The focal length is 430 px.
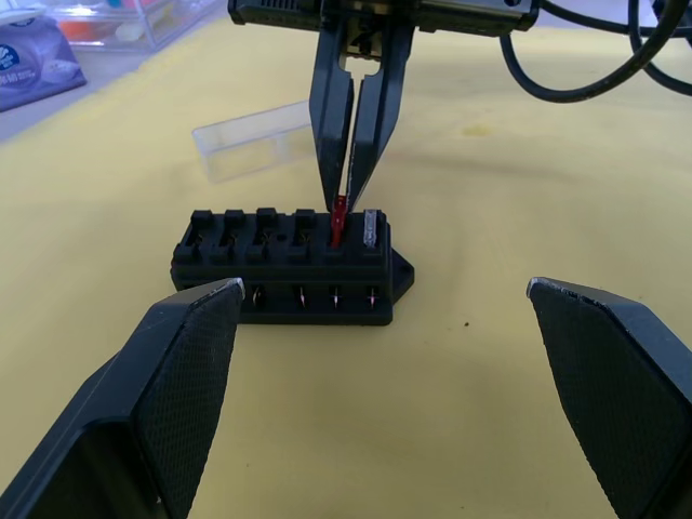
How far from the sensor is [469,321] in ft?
0.56

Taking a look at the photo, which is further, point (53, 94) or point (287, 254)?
point (53, 94)

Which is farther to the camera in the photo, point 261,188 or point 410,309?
point 261,188

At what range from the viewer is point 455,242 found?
207 mm

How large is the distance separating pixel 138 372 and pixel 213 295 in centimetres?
2.6

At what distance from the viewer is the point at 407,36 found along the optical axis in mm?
163

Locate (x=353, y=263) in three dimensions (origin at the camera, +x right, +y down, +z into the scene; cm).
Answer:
(0.5, 0.2, 16.5)

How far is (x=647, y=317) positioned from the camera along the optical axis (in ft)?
0.23

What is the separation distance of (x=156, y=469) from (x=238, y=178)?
0.22 meters

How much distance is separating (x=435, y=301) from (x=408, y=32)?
0.358 ft

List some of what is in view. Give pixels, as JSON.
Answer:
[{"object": "clear cover", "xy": [255, 140]}]

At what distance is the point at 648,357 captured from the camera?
6.3 centimetres

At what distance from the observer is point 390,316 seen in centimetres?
17.1

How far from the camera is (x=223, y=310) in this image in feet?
0.30

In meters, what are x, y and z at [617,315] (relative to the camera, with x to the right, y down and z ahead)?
(0.048, 0.010, 0.072)

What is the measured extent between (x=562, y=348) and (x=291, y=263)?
0.11 m

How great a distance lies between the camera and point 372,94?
0.525 ft

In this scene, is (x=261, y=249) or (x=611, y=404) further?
(x=261, y=249)
